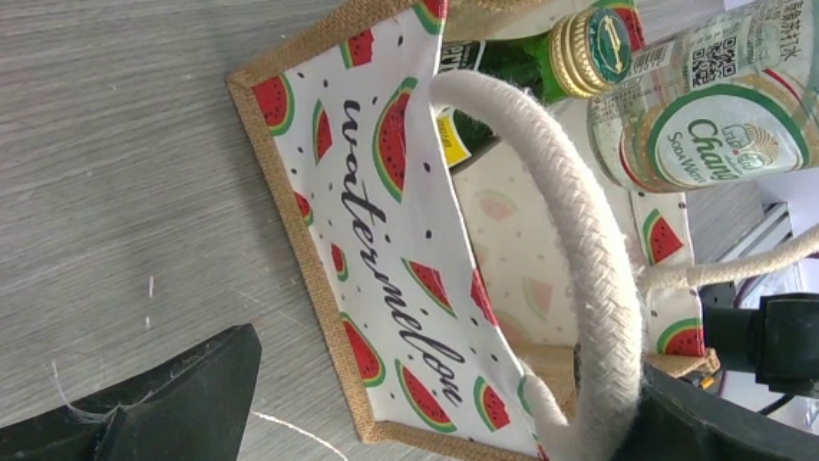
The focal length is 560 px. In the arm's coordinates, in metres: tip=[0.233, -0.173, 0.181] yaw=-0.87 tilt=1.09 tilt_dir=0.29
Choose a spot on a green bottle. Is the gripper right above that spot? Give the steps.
Green bottle: pixel (574, 61)
Spot straight below the gripper: (212, 324)
Error right in the picture ≈ 0.058 m
Error up in the picture ≈ 0.089 m
Picture right, in the arm's axes = (cos(yaw), sin(yaw)) = (cos(-0.87), sin(-0.87)) = (0.645, -0.764)
Picture up, in the arm's axes = (-sin(yaw), cos(yaw)) = (0.764, 0.645)
Move = error right × picture right + error up × picture up = 0.058 × (0.645, -0.764) + 0.089 × (0.764, 0.645) = (0.105, 0.013) m
New position = tip + move = (0.233, -0.173) + (0.105, 0.013) = (0.338, -0.160) m
Distance to move = √(0.105² + 0.013²) = 0.106 m
Lined up (within 0.02 m)? 0.106 ≥ 0.02, so no
